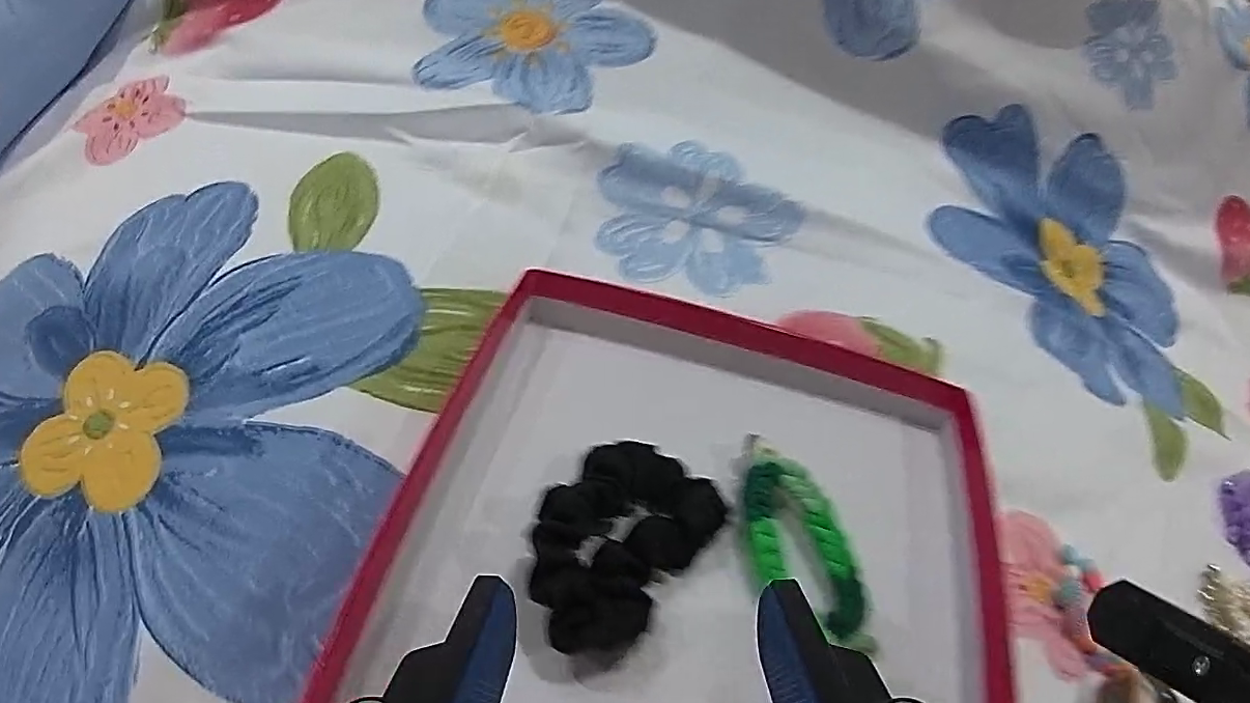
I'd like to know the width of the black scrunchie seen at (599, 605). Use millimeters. 45 millimeters
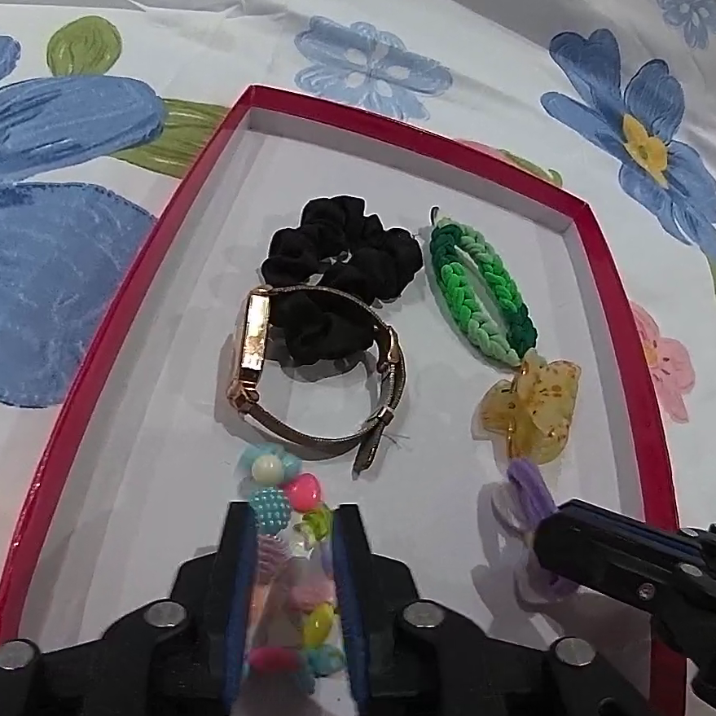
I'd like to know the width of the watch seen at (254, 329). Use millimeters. 59 millimeters
